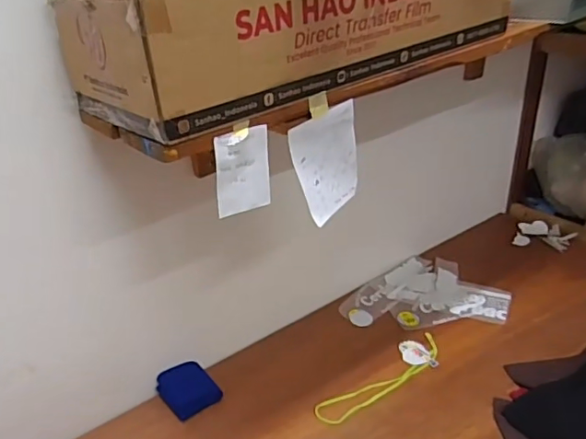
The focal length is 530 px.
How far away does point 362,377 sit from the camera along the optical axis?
3.794 feet

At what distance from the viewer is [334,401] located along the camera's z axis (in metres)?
1.09

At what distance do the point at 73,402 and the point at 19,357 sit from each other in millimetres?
156

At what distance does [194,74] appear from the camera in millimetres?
591

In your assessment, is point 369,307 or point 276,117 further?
point 369,307

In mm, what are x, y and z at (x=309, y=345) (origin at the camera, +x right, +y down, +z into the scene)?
(35, 302, 1258)

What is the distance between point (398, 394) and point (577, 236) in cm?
80.4

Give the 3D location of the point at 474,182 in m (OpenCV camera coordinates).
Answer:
(0.538, -0.106, 1.702)

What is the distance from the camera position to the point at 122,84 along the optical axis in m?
0.63

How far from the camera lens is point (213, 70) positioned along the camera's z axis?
60.2 cm

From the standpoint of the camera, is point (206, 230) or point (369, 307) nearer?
point (206, 230)

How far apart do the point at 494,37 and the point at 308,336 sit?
2.418 ft

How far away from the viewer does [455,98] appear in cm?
158.4

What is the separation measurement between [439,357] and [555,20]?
0.68 metres

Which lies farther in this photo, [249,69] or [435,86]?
[435,86]

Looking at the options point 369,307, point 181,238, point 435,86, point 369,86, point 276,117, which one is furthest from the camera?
point 435,86

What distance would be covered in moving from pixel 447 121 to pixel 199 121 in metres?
1.14

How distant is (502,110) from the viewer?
5.394 ft

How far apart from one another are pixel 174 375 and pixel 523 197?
3.934ft

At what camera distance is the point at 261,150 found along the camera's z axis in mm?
681

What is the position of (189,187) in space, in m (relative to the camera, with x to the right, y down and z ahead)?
(-0.211, -0.064, 1.053)

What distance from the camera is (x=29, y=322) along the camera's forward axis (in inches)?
37.23

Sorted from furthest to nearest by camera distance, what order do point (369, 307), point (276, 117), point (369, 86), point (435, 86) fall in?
point (435, 86) > point (369, 307) > point (369, 86) > point (276, 117)
